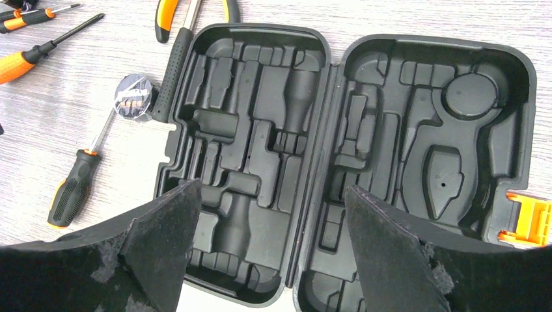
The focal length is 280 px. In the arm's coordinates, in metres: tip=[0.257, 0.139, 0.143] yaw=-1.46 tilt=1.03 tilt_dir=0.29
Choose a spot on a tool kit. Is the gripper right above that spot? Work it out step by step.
Tool kit: at (403, 123)
Where the gripper would land: (305, 189)
Gap right in the picture ≈ 0.083 m
Gap up in the picture ≈ 0.057 m
Picture right, in the arm's axes = (cos(yaw), sin(yaw)) = (cos(-1.46), sin(-1.46)) = (0.111, -0.994)
Picture up, in the arm's axes = (-sin(yaw), cos(yaw)) = (0.994, 0.111)
Move = gap right · picture right + gap up · picture up = 0.083 · (0.111, -0.994) + 0.057 · (0.994, 0.111) = (0.066, -0.076) m
New position = tip + move = (0.257, 0.139) + (0.066, -0.076) = (0.323, 0.063) m
Distance to move = √(0.066² + (-0.076)²) = 0.101 m
Lined up (within 0.02 m)? 0.101 ≥ 0.02, so no
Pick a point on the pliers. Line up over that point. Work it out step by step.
Pliers: at (163, 32)
Where the gripper would land: (305, 189)
Gap right in the picture ≈ -0.165 m
Gap up in the picture ≈ 0.179 m
Picture right, in the arm's axes = (cos(yaw), sin(yaw)) = (cos(-1.46), sin(-1.46)) = (0.111, -0.994)
Picture up, in the arm's axes = (-sin(yaw), cos(yaw)) = (0.994, 0.111)
Move = gap right · picture right + gap up · picture up = -0.165 · (0.111, -0.994) + 0.179 · (0.994, 0.111) = (0.160, 0.184) m
New position = tip + move = (0.257, 0.139) + (0.160, 0.184) = (0.417, 0.323) m
Distance to move = √(0.160² + 0.184²) = 0.244 m
Lined up already (within 0.02 m)? 0.244 ≥ 0.02, so no
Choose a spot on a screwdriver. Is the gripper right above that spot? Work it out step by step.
Screwdriver: at (17, 63)
Where the gripper would land: (305, 189)
Gap right in the picture ≈ -0.382 m
Gap up in the picture ≈ 0.164 m
Picture right, in the arm's axes = (cos(yaw), sin(yaw)) = (cos(-1.46), sin(-1.46)) = (0.111, -0.994)
Picture up, in the arm's axes = (-sin(yaw), cos(yaw)) = (0.994, 0.111)
Move = gap right · picture right + gap up · picture up = -0.382 · (0.111, -0.994) + 0.164 · (0.994, 0.111) = (0.121, 0.398) m
New position = tip + move = (0.257, 0.139) + (0.121, 0.398) = (0.378, 0.537) m
Distance to move = √(0.121² + 0.398²) = 0.416 m
Lined up (within 0.02 m)? 0.416 ≥ 0.02, so no
